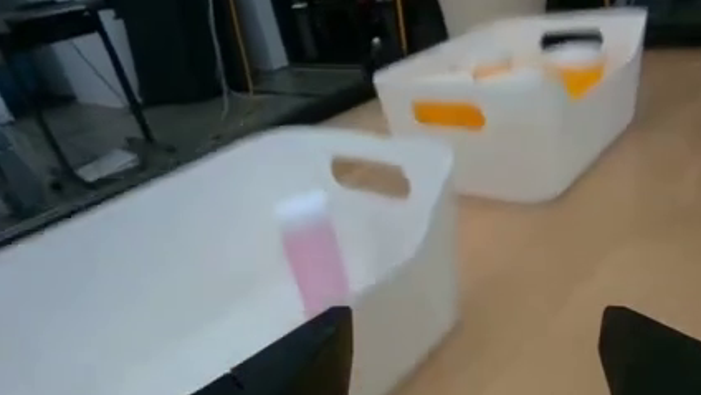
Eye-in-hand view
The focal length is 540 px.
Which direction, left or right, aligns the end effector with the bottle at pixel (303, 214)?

Left, that's it.

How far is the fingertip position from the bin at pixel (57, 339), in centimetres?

I'd put it at 22.0cm.

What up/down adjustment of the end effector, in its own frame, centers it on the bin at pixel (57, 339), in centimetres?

It's 6.8cm down.

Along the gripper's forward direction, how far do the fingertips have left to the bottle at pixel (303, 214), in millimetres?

Around 132mm forward.

